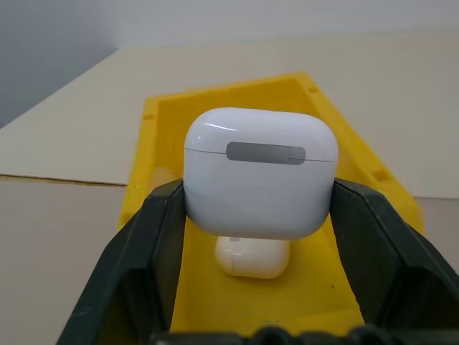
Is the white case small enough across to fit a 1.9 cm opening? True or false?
false
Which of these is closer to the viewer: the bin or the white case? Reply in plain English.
Looking at the bin and the white case, what sits nearer the lens is the white case.
